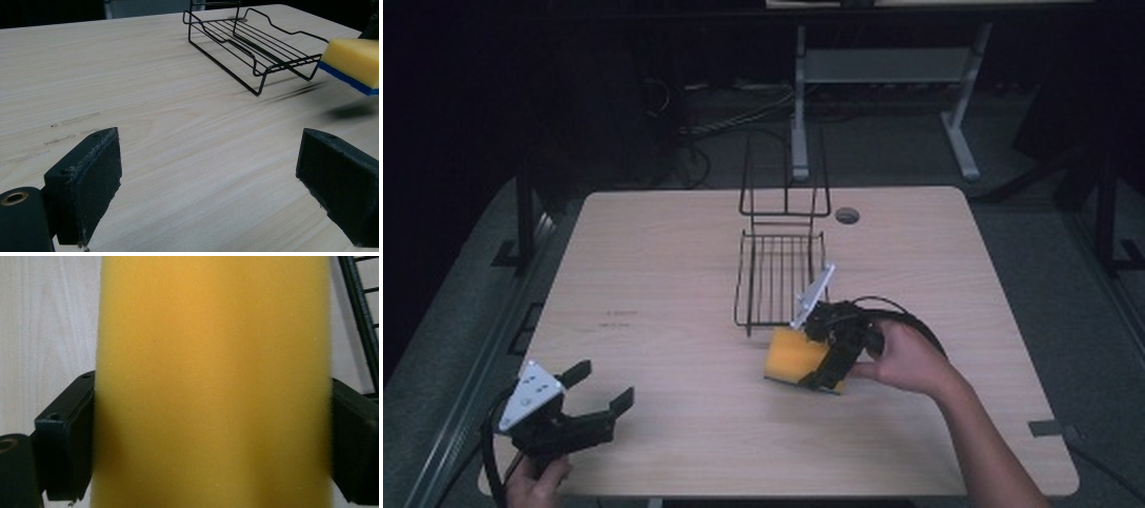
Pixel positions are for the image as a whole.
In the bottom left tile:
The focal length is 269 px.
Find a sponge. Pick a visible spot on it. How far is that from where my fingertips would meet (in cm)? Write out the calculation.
Where the fingertips would meet: pixel (198, 379), depth ≈ 11.2 cm
Sponge: pixel (212, 365), depth ≈ 6.4 cm
Ahead = object depth − fingertip depth = 6.4 − 11.2 = -4.8 cm
Right of the fingertips ≈ 0.0 cm
Down from the fingertips ≈ -0.6 cm
Straight-line distance = √(ahead² + right² + down²) = √((-4.8)² + 0.0² + (-0.6)²) = 4.8 cm
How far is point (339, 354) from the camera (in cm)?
16.2
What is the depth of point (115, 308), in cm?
6.9
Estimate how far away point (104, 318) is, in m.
0.072
